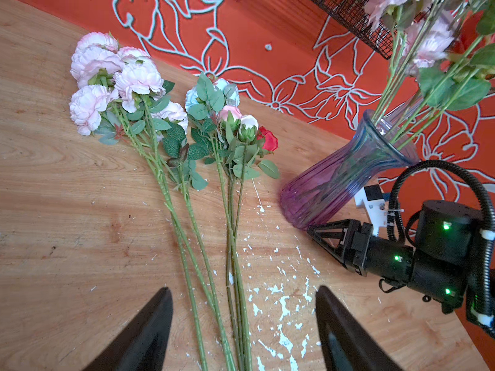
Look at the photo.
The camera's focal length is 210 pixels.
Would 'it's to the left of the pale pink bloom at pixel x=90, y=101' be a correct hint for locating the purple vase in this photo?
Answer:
no
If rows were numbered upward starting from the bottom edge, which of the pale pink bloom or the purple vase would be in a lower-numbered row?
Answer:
the purple vase
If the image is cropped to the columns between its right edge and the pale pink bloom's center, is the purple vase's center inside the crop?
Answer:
yes
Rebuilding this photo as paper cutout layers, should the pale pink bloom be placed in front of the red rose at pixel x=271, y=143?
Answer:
yes
